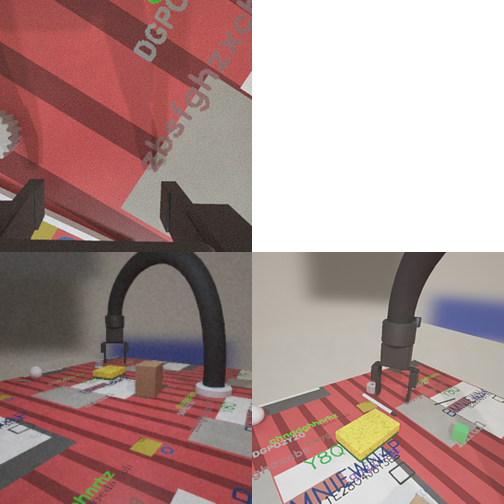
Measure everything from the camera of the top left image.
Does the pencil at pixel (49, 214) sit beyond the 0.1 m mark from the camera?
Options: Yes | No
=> Yes
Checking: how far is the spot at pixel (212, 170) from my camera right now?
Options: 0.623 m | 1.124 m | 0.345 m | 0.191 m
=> 0.191 m
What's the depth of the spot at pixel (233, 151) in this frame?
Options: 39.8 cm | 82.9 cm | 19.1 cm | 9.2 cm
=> 19.1 cm
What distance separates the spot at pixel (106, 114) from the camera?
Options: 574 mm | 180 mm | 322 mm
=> 180 mm
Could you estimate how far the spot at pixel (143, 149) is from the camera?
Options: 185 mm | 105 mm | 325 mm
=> 185 mm
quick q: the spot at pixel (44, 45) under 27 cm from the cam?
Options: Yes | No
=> Yes
